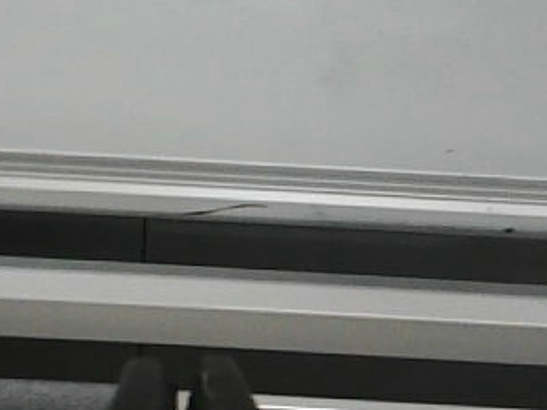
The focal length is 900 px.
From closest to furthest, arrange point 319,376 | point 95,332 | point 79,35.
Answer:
1. point 79,35
2. point 95,332
3. point 319,376

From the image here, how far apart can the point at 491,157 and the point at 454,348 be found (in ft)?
0.249

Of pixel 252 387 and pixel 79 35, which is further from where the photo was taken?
pixel 252 387

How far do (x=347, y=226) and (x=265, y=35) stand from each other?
0.230 feet

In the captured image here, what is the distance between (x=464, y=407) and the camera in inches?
13.61

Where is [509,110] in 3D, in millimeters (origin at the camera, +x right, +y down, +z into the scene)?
(65, -26, 257)

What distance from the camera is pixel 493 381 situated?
335 mm

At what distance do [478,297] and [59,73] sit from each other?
0.156 meters

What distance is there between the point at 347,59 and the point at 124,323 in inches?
4.54

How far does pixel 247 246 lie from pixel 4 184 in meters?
0.079

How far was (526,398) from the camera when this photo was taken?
34.4 centimetres

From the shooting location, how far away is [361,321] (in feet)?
0.985

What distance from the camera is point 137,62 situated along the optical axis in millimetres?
240

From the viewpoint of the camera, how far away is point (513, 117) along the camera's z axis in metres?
0.259

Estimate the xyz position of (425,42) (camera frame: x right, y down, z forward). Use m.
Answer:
(0.040, -0.043, 0.242)

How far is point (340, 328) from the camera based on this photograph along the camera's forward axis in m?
0.303

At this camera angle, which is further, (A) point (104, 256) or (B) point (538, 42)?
(A) point (104, 256)

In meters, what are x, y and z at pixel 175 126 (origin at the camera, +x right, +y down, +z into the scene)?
(-0.028, -0.022, 0.254)

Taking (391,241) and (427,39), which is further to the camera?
(391,241)

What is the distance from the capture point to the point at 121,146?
0.257 meters

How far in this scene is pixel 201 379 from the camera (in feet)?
0.343

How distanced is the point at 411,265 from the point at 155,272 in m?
0.083

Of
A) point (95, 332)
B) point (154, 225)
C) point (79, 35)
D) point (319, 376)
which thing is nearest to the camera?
point (79, 35)
